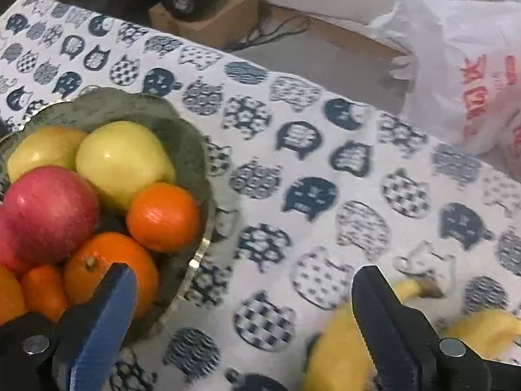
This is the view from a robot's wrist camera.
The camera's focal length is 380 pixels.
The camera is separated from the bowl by 310 millimeters.
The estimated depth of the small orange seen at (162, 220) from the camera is 229 millimeters.
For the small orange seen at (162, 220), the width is 46 millimeters.
